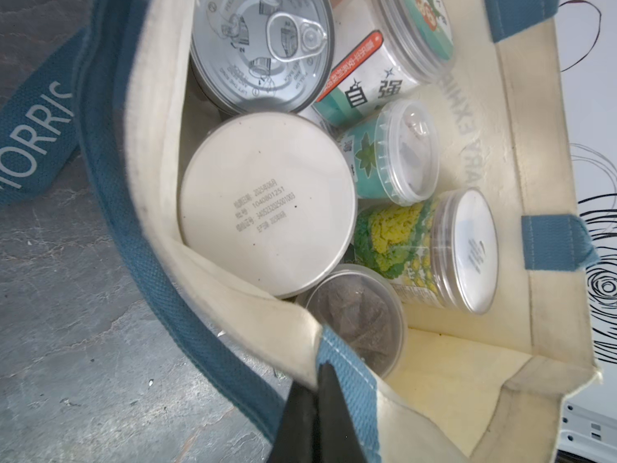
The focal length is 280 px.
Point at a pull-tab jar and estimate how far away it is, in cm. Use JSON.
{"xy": [261, 39], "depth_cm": 13.8}
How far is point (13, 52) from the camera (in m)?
0.181
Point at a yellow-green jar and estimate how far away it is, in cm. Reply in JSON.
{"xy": [424, 250], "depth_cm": 19.1}
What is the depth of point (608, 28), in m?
0.522
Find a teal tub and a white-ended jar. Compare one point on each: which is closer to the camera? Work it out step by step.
Teal tub: pixel (395, 152), depth ≈ 18.1 cm
White-ended jar: pixel (266, 203), depth ≈ 12.8 cm
Comparison: 12.8 < 18.1
Answer: white-ended jar
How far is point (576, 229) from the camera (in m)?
0.194
